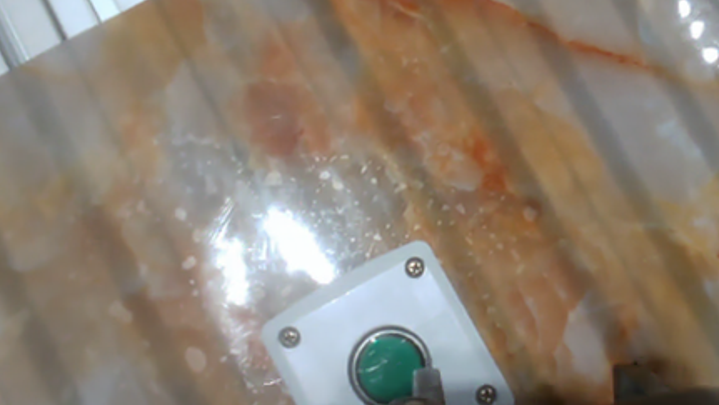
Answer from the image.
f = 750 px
Pixel column 429, row 54 is how far from the camera? Tell me briefly.
366 mm or so.
What depth does the camera see pixel column 437, row 60 at? Tell me briefly.
Depth: 366 mm.
I need to know: is pixel column 62, row 24 over 200 mm from the camera?
yes
What is the distance between the camera and pixel column 181, row 380? Answer in a sentence.
It's about 339 mm away.
I'd like the distance from the camera to pixel column 566, row 179. Tell me briefly.
358 mm from the camera.
If I'm looking through this camera, how far away is pixel column 663, row 60? Answer in a sentence.
That's 369 mm.
